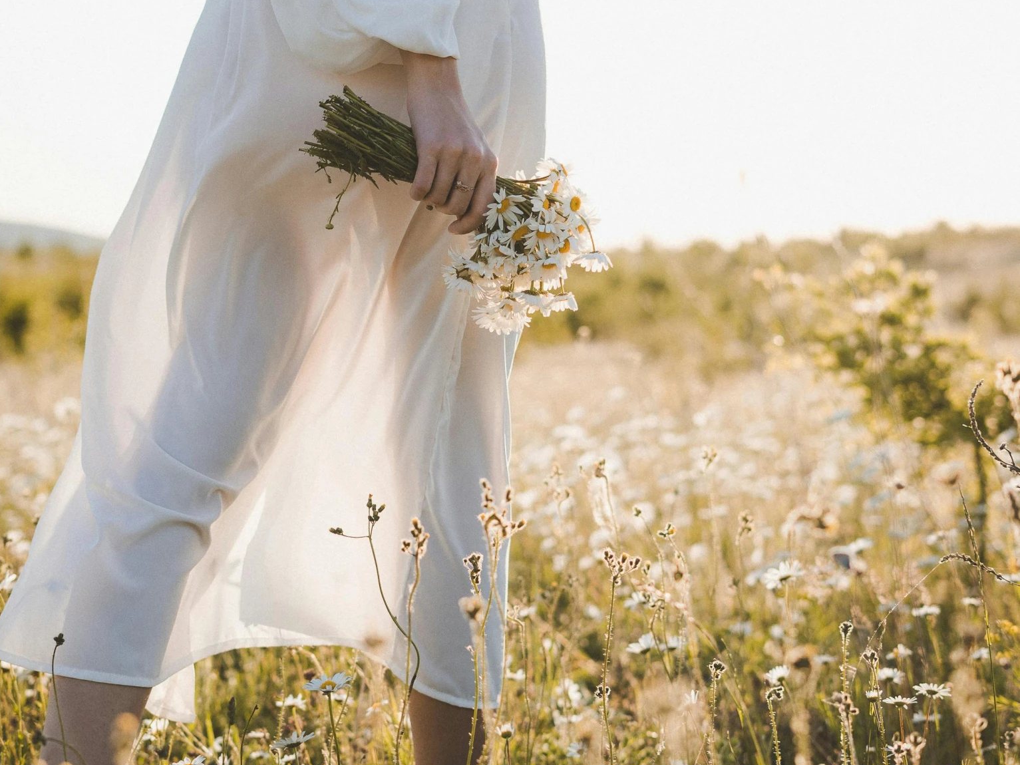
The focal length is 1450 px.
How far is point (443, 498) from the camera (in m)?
1.51
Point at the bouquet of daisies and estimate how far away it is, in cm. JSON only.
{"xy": [506, 232], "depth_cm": 135.8}
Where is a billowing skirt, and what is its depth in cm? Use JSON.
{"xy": [288, 350], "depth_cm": 142.0}
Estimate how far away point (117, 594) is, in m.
1.33
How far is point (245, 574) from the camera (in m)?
1.55
